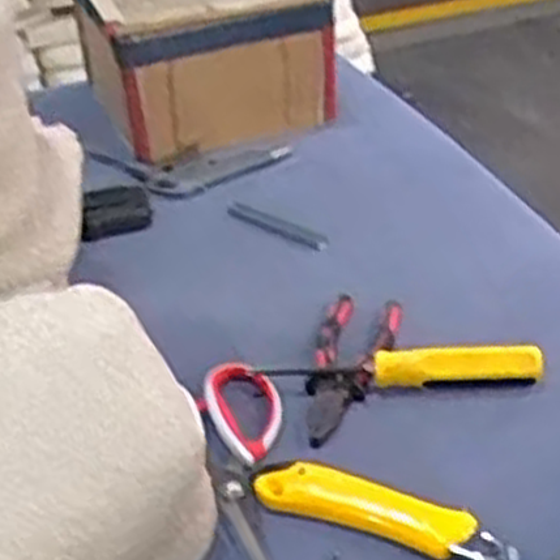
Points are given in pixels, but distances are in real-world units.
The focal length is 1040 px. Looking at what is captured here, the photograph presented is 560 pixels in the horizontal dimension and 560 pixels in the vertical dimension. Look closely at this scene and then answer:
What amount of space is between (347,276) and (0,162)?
336 millimetres

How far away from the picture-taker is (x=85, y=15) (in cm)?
102.7

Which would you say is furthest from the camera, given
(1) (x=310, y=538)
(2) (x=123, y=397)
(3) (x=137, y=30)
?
(3) (x=137, y=30)

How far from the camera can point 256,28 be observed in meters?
0.973

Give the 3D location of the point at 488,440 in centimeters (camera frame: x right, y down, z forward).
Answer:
(13.5, 10.4, 66.4)

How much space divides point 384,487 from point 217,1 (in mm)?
529

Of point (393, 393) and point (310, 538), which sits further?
point (393, 393)

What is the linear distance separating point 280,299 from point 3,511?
383 mm

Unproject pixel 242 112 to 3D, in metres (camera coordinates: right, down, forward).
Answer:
(-0.036, -0.157, 0.998)

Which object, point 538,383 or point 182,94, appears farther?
point 182,94

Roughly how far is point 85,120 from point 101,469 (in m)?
0.754

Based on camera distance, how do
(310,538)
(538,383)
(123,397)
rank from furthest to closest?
(538,383), (310,538), (123,397)

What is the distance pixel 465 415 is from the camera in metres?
0.684

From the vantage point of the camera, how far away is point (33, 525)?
48.1cm

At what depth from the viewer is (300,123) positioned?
3.366 feet

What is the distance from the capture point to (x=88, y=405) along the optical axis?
532mm

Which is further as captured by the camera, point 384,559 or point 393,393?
point 393,393

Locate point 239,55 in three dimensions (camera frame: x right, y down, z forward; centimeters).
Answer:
(-3.7, -20.5, 97.2)

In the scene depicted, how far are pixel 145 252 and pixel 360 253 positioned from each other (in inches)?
7.11

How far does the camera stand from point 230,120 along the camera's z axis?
99.4 cm

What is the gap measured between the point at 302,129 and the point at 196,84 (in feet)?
0.397

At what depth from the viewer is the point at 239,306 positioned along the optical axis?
32.41 inches

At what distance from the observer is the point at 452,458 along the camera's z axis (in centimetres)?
64.7
